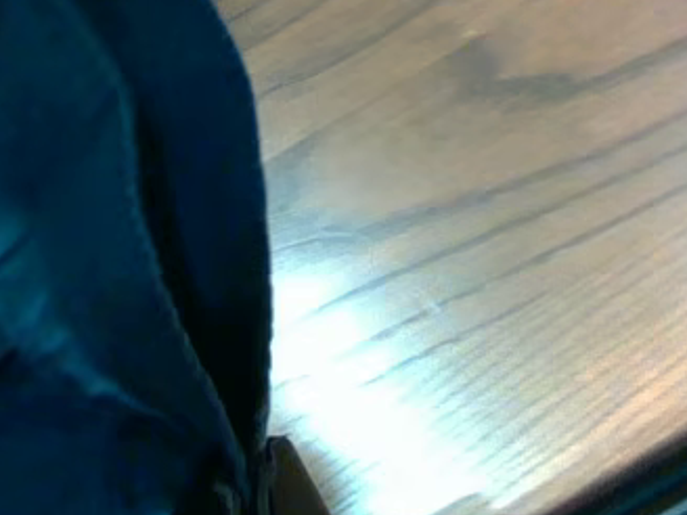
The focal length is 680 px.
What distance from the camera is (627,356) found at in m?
0.280

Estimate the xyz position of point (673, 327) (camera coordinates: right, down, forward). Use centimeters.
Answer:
(12.5, 2.7, 28.1)

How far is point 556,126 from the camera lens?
0.745 ft

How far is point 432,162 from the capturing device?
0.217 meters

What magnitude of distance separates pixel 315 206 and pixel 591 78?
9.6cm

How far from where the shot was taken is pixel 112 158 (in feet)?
0.538

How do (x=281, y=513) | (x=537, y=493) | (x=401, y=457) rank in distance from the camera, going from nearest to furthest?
1. (x=281, y=513)
2. (x=401, y=457)
3. (x=537, y=493)

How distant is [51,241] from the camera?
171 mm

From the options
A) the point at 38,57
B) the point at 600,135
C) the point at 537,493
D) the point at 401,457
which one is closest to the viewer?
the point at 38,57

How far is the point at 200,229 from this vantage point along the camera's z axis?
176mm

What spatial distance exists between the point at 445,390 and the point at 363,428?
0.033 meters

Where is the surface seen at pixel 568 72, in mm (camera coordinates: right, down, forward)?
(68, -57, 220)

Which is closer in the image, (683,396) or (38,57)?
(38,57)

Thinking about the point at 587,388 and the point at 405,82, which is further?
the point at 587,388

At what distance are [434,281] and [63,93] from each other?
0.134 meters

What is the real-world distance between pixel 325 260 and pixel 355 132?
4.2 centimetres

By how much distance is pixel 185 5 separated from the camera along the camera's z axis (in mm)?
167

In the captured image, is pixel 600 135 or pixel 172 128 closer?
pixel 172 128

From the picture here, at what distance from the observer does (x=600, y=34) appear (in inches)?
8.63

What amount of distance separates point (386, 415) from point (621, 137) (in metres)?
0.124

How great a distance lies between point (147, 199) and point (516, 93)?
4.67 inches

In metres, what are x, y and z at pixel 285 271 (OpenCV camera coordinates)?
(-0.019, 0.004, 0.215)

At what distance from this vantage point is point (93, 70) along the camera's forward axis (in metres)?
0.159
